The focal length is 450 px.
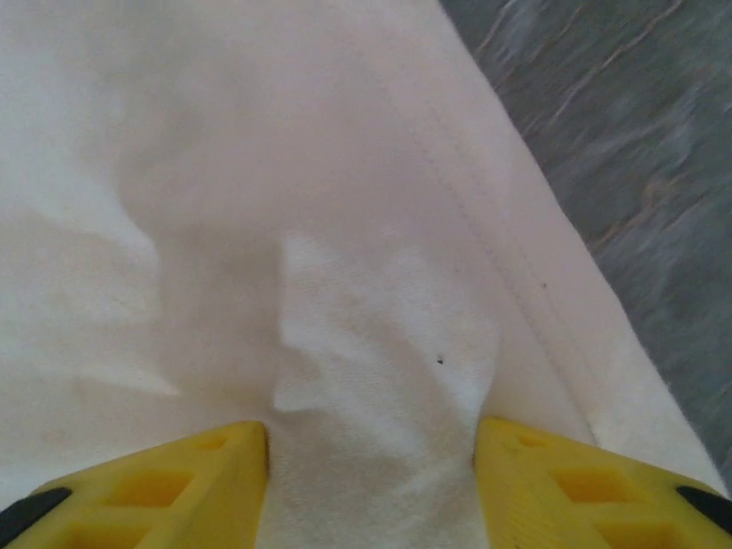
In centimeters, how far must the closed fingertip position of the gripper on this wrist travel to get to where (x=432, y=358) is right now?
2.1

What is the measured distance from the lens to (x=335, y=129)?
0.305 ft

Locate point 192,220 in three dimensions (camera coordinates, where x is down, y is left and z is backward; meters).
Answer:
(-0.011, 0.037, -0.094)

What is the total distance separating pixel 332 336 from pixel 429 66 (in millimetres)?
60

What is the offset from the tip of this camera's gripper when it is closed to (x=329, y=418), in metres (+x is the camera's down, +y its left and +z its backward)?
(-0.004, 0.009, -0.001)

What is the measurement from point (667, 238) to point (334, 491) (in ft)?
0.292

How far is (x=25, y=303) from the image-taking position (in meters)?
0.094

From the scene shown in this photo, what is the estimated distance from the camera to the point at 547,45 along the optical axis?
9.3cm

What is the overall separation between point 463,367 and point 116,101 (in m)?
0.092

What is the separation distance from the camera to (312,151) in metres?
0.093

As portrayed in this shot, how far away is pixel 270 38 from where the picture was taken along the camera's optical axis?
9.2 centimetres

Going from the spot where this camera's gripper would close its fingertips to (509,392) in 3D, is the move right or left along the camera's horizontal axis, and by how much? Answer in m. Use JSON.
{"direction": "right", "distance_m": 0.029}

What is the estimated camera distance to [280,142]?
93mm

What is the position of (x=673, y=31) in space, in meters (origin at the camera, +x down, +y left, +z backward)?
(-0.050, -0.063, -0.092)

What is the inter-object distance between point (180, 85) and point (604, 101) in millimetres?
89

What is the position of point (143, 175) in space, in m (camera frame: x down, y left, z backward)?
(-0.020, 0.048, -0.093)

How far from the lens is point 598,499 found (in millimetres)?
71

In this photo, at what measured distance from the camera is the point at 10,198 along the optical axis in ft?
0.307

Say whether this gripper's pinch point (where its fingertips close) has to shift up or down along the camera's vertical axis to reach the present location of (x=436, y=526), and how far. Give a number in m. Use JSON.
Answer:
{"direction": "down", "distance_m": 0.020}

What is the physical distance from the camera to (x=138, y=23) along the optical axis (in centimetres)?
9.2

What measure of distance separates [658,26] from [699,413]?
82 millimetres
